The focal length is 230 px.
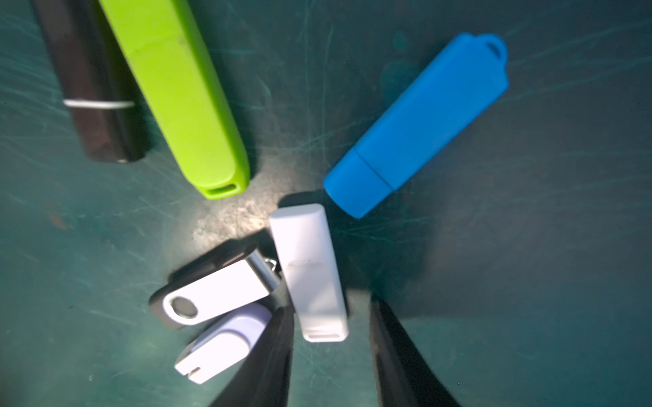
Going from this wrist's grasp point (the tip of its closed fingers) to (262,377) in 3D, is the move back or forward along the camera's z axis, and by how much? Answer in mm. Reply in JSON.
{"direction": "back", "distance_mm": 36}

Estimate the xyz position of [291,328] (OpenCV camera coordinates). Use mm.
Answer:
(-14, 51, 94)

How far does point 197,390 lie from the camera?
0.432 feet

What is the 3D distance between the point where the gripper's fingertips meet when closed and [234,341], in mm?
40

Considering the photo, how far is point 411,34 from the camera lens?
0.199 ft

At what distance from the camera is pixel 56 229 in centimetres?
9.7

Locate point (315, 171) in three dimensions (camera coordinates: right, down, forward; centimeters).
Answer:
(-0.3, -0.8, 7.7)

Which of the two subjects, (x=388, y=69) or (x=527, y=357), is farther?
(x=527, y=357)

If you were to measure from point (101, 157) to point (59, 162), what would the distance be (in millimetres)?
29

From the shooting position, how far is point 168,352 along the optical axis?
0.398 feet

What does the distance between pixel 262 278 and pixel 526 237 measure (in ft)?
0.307

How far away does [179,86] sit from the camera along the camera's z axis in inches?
2.48

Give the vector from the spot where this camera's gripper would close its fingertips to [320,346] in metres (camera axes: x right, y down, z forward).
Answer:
(-0.003, 0.016, 0.013)

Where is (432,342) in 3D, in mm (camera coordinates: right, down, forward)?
(47, 60, 100)

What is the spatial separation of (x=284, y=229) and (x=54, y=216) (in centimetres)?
10.0

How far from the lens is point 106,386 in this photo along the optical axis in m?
0.140

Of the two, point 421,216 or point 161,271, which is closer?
point 421,216

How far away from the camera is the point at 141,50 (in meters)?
0.060

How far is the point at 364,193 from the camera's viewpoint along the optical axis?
7.0 cm

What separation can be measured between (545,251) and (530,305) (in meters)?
0.023

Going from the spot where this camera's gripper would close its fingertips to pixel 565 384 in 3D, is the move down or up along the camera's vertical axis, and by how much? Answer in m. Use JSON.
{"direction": "down", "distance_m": 0.028}

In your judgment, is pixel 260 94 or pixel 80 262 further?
pixel 80 262

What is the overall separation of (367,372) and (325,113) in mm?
114

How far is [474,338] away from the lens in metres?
0.097

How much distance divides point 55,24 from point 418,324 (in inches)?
5.90
